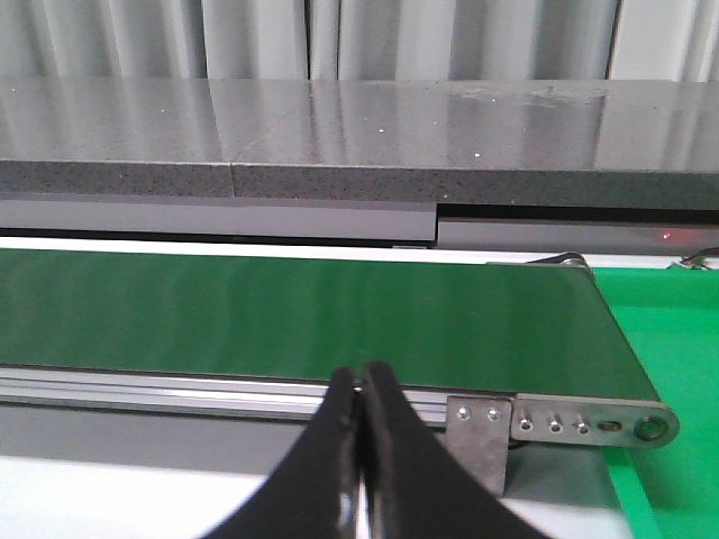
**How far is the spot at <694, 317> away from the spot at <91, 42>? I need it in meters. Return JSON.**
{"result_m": 1.252}

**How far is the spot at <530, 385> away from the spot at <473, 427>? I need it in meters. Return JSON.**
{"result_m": 0.038}

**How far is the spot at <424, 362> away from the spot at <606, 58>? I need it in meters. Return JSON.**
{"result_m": 0.997}

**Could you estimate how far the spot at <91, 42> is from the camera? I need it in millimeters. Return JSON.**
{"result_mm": 1217}

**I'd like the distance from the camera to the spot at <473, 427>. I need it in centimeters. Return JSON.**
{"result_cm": 29.6}

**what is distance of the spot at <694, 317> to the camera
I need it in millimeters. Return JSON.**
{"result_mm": 473}

